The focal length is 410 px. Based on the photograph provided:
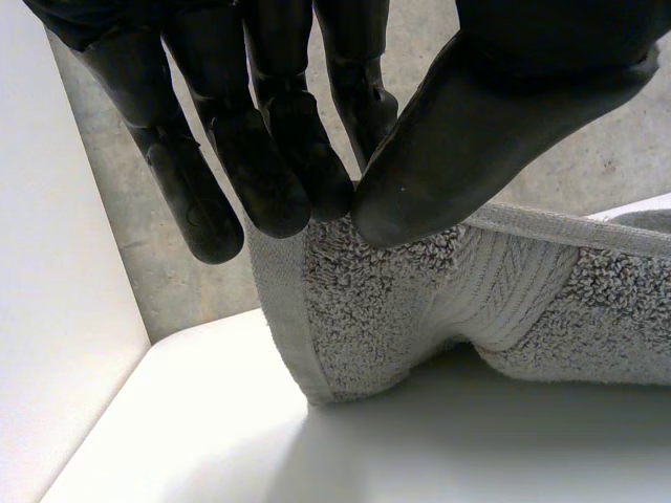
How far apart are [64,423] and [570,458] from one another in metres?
0.363

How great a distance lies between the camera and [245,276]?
605 mm

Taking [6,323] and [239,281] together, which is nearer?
[6,323]

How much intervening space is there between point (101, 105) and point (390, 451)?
1.802 ft

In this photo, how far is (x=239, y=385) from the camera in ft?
1.240

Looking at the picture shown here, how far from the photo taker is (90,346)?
409 millimetres

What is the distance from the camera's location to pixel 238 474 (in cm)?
25.3

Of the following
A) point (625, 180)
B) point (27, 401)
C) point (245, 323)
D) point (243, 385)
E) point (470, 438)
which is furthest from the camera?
point (625, 180)

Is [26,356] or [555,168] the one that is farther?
[555,168]

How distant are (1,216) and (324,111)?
403 mm

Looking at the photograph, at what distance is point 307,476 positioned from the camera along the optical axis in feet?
0.771

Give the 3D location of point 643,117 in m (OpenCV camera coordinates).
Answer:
(0.514, -0.230, 0.684)

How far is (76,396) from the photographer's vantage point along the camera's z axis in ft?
1.172

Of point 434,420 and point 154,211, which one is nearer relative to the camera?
point 434,420

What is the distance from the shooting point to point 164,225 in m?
0.573

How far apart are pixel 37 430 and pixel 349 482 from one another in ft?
0.782

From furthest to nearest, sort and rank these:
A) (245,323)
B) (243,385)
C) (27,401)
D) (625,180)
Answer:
(625,180) → (245,323) → (243,385) → (27,401)

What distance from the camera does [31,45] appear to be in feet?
1.497

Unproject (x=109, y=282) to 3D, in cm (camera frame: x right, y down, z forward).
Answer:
(-27.6, 3.3, 49.7)

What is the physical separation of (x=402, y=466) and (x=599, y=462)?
0.315ft

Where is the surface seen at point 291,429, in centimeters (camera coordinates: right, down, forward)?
(-3.1, 12.2, 28.7)

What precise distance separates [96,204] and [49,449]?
12.30 inches

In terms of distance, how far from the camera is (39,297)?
1.140 ft
